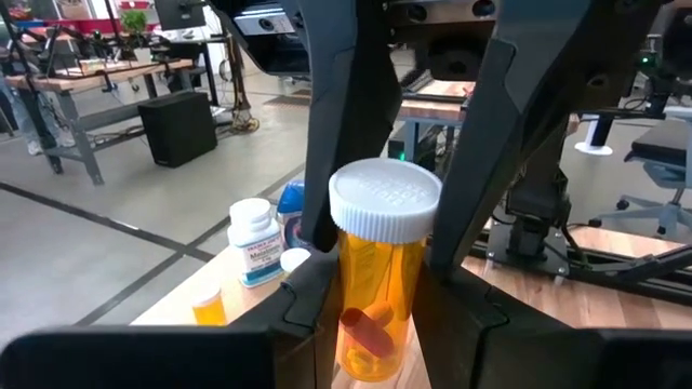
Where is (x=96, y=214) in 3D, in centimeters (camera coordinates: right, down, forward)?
(-180.4, 12.3, 248.8)

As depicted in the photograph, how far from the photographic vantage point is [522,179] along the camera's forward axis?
0.55 metres

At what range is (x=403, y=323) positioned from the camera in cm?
9.8

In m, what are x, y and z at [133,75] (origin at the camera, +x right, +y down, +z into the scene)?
(-1.897, -1.081, 3.065)

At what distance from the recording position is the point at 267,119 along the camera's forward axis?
174.07 inches

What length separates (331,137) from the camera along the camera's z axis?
0.09 metres

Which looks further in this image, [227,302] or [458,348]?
[227,302]

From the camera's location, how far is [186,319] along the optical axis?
332 millimetres

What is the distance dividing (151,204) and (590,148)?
3702mm

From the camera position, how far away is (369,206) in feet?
0.26

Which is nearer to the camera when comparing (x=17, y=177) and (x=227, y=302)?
(x=227, y=302)

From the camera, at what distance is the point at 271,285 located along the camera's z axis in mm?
367

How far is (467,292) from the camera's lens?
0.235 ft

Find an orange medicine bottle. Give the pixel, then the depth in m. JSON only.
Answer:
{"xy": [369, 323], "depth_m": 0.094}

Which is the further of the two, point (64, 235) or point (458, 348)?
point (64, 235)

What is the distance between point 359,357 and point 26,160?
4.61 meters

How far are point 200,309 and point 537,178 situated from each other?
49.5 cm

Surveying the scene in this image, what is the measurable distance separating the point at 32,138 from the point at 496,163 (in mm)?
4345
